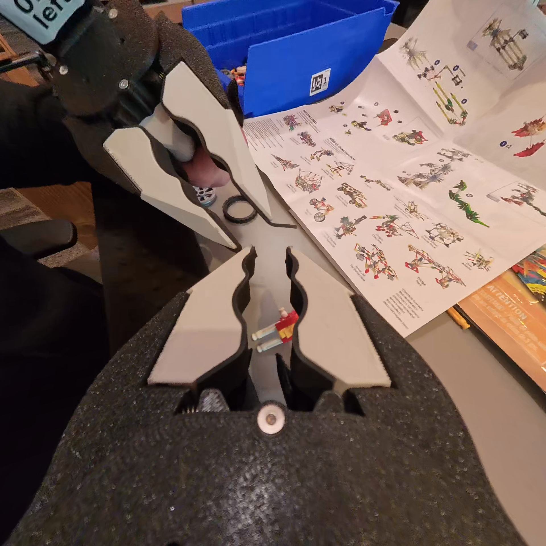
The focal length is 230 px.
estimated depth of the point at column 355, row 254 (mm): 243
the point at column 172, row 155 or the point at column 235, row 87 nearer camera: point at column 172, row 155
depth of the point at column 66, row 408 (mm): 172
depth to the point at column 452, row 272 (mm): 222
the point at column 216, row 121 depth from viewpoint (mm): 128
